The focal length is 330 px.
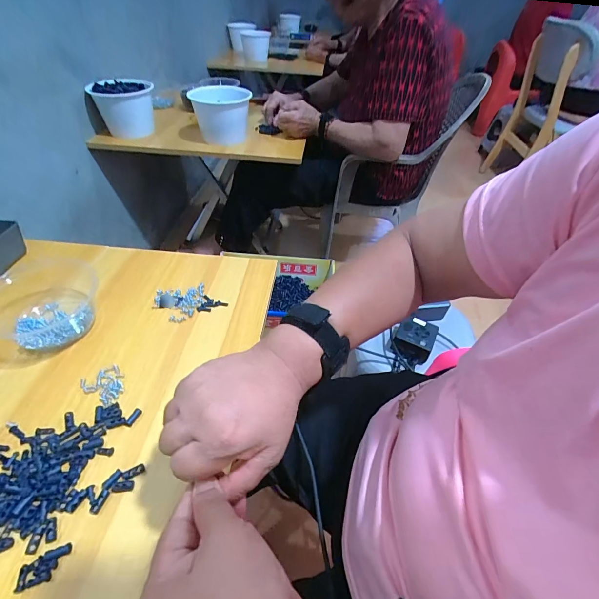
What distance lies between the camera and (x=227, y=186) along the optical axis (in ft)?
3.551

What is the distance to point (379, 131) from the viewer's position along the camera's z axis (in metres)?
0.833

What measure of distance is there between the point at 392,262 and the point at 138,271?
0.406 metres

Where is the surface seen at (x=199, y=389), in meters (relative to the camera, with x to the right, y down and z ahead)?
(-0.071, 0.064, 0.235)

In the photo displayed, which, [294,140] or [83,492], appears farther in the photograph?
[294,140]

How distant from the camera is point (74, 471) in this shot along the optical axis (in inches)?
12.45

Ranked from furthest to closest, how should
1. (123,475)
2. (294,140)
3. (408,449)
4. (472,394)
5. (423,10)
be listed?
(294,140), (423,10), (123,475), (408,449), (472,394)

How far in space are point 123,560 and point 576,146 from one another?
0.446m

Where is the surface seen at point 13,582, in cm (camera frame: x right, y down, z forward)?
(-22.7, 22.4, 26.2)

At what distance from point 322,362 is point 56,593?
0.905 ft

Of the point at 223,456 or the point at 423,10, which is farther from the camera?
the point at 423,10

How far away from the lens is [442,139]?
2.822 ft

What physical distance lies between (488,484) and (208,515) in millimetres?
176

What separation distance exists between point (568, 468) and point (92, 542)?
0.358 metres

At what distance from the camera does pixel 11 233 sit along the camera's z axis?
51.7cm

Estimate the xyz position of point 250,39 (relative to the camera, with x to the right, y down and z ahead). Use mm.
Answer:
(-261, -1401, 1778)

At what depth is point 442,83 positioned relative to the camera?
0.852 m

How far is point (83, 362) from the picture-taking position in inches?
16.15

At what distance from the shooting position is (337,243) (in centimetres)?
154.4

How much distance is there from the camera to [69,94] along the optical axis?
78.9cm

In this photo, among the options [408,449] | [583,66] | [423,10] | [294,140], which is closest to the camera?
[408,449]

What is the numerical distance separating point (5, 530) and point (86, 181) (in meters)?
0.897

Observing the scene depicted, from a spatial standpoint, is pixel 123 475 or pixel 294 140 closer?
pixel 123 475
